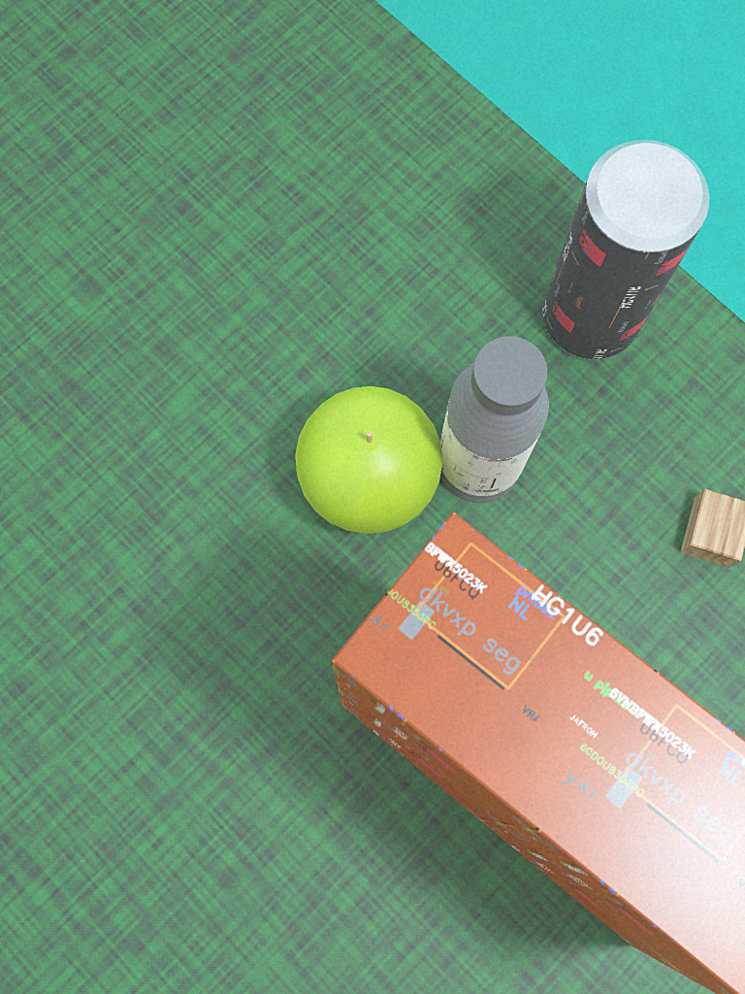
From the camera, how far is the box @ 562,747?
36.9 cm
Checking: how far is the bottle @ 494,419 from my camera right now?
48.7 cm
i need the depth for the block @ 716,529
57.3 cm
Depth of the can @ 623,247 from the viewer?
49.1 cm
